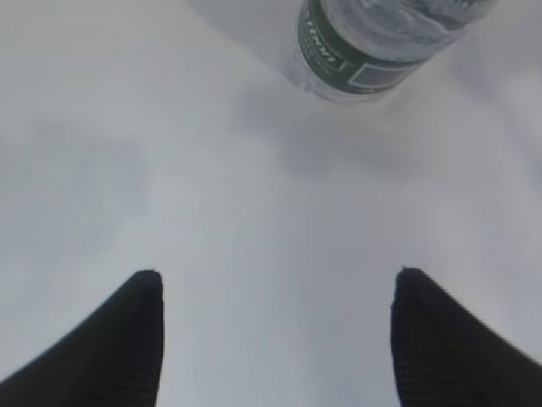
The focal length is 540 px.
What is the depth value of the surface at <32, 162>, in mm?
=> about 257 mm
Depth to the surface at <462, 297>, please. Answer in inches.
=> about 10.7 in
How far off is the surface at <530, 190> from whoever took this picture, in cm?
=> about 27.6 cm
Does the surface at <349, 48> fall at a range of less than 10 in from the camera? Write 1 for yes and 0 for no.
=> 1
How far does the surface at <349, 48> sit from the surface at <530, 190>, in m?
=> about 0.141 m
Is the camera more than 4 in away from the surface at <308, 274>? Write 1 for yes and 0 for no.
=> 1
